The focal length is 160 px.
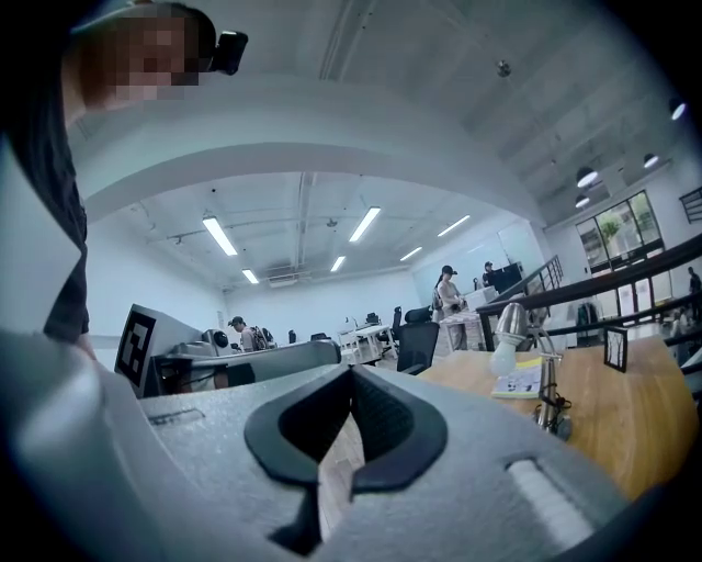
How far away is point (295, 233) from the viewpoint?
3.77 m

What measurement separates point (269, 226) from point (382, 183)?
2.54 metres

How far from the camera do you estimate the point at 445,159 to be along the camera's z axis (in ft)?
3.99

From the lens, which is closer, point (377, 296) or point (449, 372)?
point (449, 372)

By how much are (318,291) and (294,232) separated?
237.9 centimetres

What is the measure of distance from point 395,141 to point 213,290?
5.53 m

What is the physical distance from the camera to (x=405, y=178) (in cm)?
118.4

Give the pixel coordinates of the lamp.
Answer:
(548, 402)

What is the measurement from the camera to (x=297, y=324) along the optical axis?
5.18m

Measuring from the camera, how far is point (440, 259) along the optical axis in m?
5.64

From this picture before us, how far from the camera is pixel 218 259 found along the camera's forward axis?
3605 millimetres

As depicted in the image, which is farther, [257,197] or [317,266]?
[317,266]

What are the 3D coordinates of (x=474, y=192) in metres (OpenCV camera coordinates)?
(1.408, -1.024, 1.528)

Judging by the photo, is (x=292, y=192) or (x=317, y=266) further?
(x=317, y=266)

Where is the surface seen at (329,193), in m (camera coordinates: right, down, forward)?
(-0.460, -1.724, 3.030)

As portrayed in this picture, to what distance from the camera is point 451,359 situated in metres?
0.94

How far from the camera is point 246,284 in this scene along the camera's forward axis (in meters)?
4.95

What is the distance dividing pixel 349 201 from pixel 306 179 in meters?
1.28
